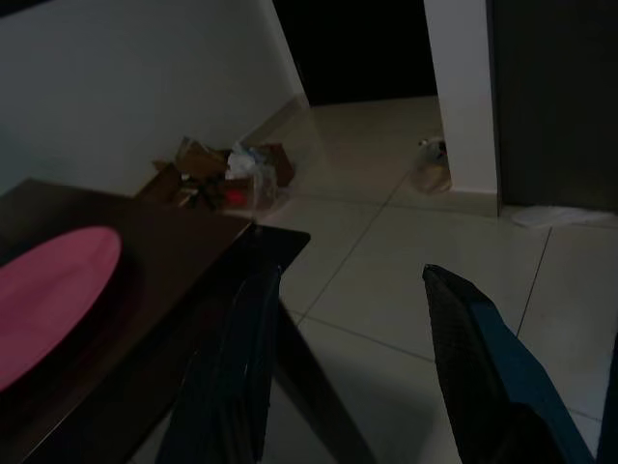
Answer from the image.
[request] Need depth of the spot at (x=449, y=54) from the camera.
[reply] It's about 93.7 centimeters away.
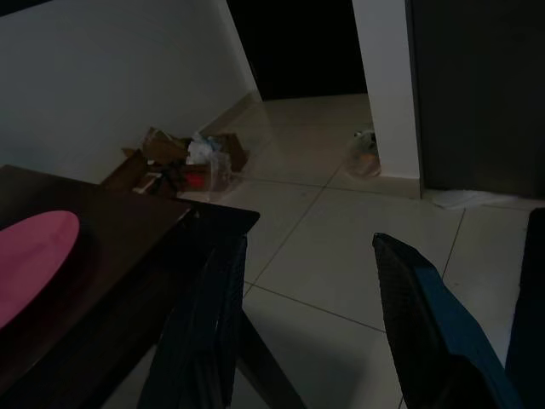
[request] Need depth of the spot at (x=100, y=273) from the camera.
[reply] It's about 28.9 centimeters away.
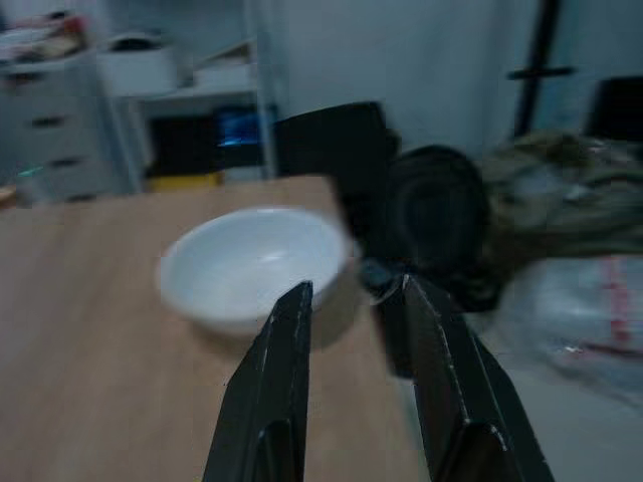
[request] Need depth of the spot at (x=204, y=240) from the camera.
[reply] It's about 41.3 centimeters away.
